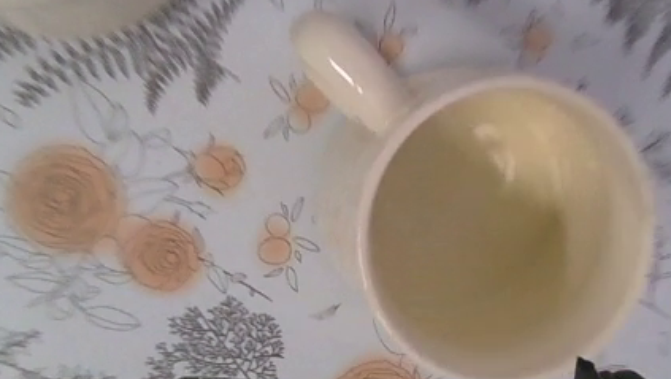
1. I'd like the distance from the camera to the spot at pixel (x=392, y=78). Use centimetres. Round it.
Approximately 20 centimetres.
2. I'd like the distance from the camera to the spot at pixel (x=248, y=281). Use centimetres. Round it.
Approximately 27 centimetres.
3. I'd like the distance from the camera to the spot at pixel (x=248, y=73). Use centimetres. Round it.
Approximately 26 centimetres.
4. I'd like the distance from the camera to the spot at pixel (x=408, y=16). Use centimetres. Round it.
Approximately 27 centimetres.
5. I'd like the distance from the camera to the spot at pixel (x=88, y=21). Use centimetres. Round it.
Approximately 23 centimetres.
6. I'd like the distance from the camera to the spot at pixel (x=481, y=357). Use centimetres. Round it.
Approximately 21 centimetres.
